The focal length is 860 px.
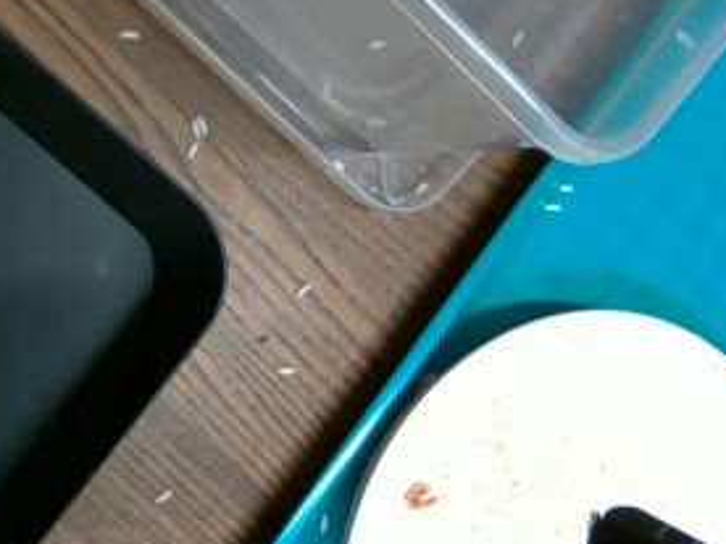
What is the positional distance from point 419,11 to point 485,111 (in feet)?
0.116

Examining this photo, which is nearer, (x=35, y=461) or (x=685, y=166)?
(x=35, y=461)

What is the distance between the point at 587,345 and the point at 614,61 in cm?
10.1

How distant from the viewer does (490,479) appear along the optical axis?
309mm

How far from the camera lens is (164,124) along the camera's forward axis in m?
0.263

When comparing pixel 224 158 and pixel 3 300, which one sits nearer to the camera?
pixel 3 300

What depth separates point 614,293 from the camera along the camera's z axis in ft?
1.120

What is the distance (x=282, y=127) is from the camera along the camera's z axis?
0.909 ft

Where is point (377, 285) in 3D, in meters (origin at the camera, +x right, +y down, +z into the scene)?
(0.004, 0.004, 0.299)

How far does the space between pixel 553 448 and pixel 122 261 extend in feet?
0.542

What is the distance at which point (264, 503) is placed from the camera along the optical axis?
0.282 m

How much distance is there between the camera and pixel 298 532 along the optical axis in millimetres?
282

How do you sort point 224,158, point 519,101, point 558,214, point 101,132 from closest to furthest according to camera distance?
1. point 519,101
2. point 101,132
3. point 224,158
4. point 558,214

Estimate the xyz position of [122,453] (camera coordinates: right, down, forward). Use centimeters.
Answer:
(-7.5, 5.7, 25.9)

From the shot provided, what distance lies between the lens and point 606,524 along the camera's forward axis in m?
0.103

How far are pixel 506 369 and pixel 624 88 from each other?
0.112 m

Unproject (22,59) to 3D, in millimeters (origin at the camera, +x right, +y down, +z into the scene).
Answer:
(-95, -60, 225)

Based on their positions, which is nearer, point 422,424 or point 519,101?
point 519,101

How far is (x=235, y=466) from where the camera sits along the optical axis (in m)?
0.277

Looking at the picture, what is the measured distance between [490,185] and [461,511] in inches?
4.45

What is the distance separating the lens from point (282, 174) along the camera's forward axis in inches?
11.13

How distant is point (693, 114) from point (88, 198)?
0.772 feet

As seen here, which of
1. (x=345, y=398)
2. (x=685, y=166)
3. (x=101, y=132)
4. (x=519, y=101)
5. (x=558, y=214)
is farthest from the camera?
(x=685, y=166)
